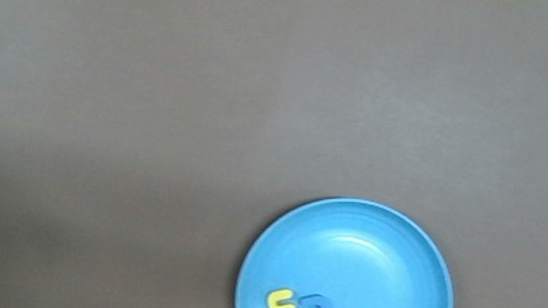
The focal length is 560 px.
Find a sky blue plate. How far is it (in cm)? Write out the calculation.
Location: (343, 289)
Edges: (236, 302), (452, 302)
Apparent span = 452 - 236 = 216 px
True span: about 19.8 cm
Depth = focal length * true span / apparent span = 560 * 19.8 / 216 = 51.3 cm
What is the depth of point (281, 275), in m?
0.531
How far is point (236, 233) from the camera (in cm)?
53.5
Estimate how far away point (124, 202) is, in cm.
53.5
